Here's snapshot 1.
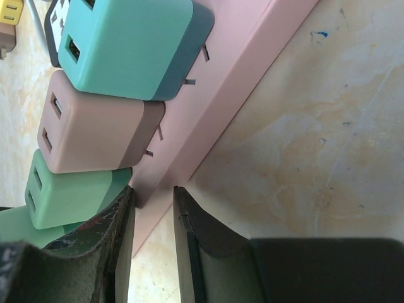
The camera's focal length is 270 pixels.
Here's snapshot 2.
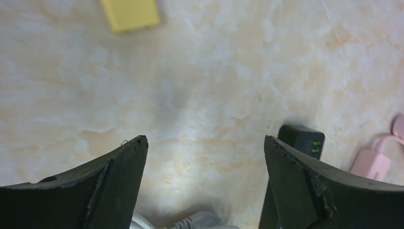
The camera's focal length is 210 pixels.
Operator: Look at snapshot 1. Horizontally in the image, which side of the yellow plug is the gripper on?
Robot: Right.
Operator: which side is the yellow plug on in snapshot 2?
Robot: Left.
